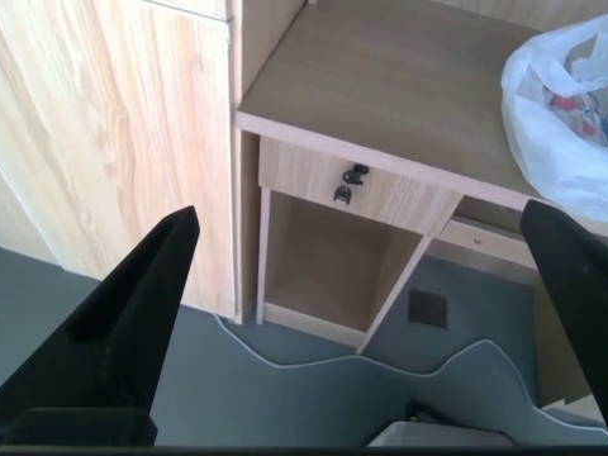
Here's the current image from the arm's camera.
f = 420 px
Euclidean the surface at (494, 132)–the surface at (85, 380): 62.3 centimetres.
the surface at (441, 302) ↔ the surface at (407, 302) distance: 10.7 centimetres.
distance to the surface at (441, 302) minus distance to the surface at (494, 132): 61.8 centimetres.
the surface at (303, 174) distance from viewpoint: 60.8 centimetres.
